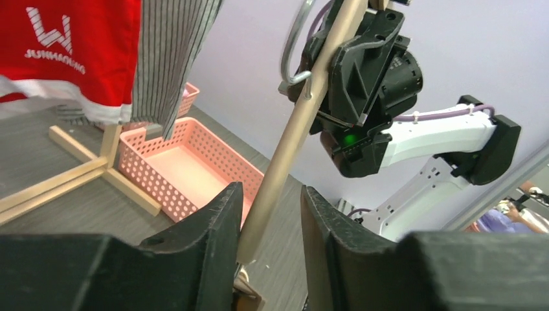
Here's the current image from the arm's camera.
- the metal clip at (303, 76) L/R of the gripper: right
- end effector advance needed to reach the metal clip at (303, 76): 6.1 cm
